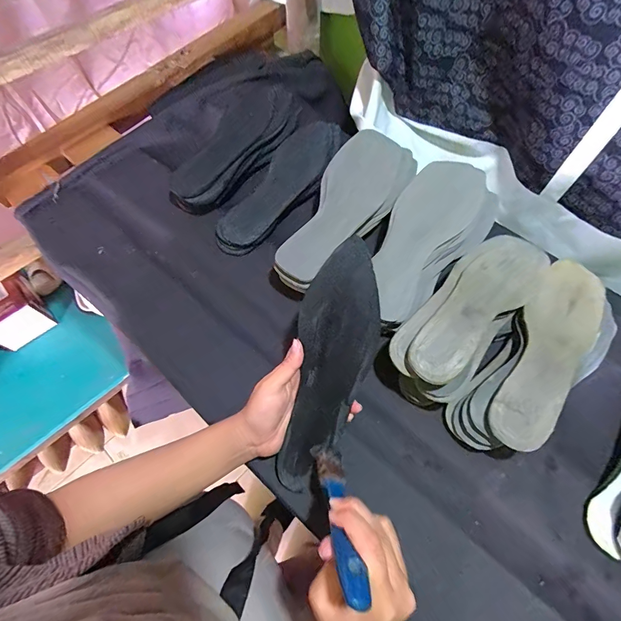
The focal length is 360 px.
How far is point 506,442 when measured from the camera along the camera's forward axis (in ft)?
1.136

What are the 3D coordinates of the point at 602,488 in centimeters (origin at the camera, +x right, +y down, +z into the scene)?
(30.5, 18.6, 37.1)

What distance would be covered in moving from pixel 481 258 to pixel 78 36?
542mm

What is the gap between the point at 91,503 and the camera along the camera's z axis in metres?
0.327

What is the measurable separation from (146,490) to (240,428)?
0.106 metres

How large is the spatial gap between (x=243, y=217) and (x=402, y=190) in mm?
223

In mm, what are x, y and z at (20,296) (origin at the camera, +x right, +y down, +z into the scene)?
(-540, -27, 664)

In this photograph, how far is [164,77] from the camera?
0.642 m

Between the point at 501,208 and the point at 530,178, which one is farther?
the point at 501,208

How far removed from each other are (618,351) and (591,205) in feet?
0.830

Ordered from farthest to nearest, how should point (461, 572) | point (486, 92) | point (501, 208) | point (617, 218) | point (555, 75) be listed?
point (501, 208) > point (486, 92) > point (617, 218) > point (555, 75) > point (461, 572)

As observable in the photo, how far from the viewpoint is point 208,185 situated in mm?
502

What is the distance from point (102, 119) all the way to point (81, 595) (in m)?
0.662

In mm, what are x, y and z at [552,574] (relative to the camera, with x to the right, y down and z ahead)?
(237, 259, 350)

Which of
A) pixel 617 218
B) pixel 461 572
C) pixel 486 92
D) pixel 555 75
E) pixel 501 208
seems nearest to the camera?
pixel 461 572

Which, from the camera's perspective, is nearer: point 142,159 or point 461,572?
point 461,572

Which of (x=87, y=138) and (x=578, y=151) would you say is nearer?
(x=578, y=151)

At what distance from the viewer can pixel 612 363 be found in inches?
17.35

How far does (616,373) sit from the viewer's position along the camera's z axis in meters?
0.436

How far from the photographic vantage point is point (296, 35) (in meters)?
0.727

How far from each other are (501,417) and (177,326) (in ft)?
1.388

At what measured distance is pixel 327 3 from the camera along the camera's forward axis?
693 mm

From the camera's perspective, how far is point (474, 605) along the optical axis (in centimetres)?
33.4
